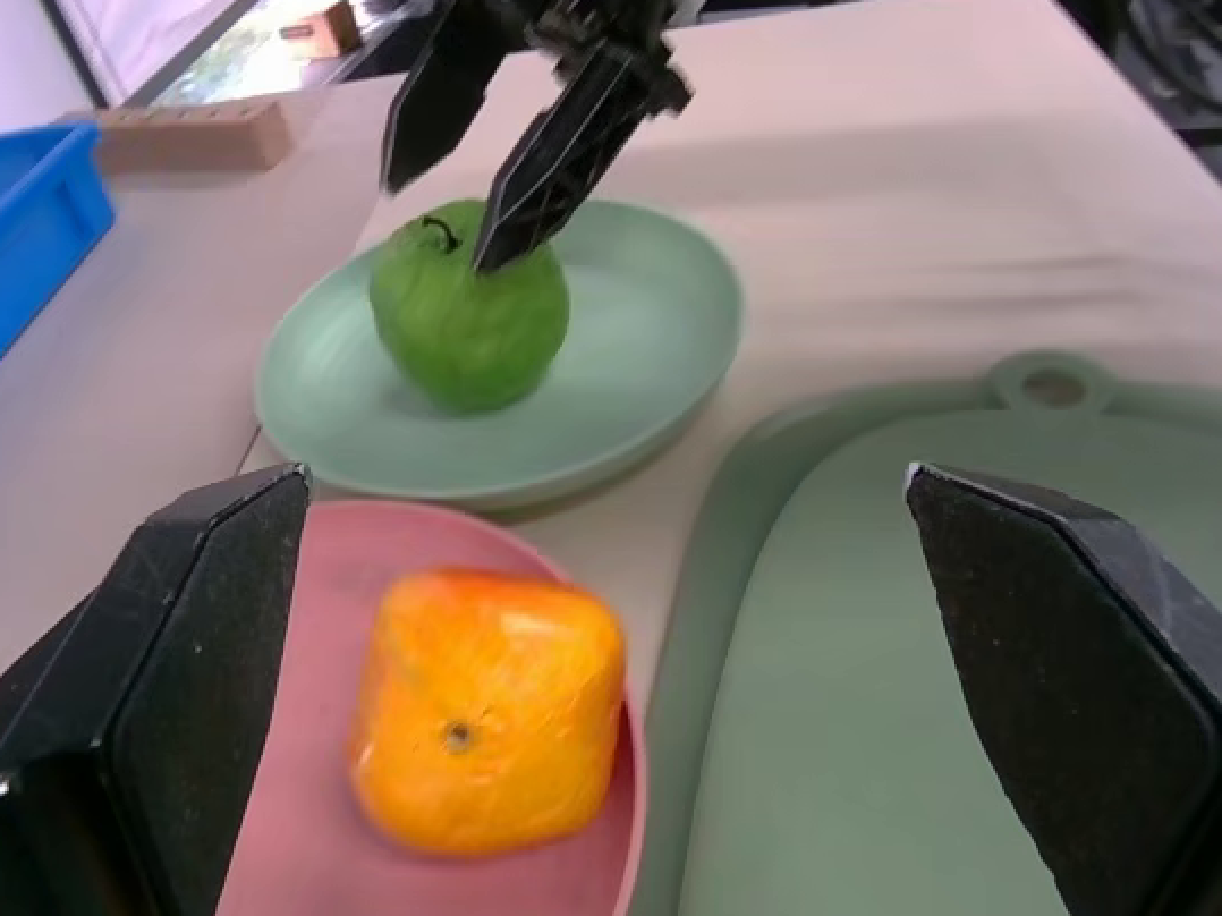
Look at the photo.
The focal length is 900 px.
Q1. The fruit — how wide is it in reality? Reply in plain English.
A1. That'd be about 6.0 cm.

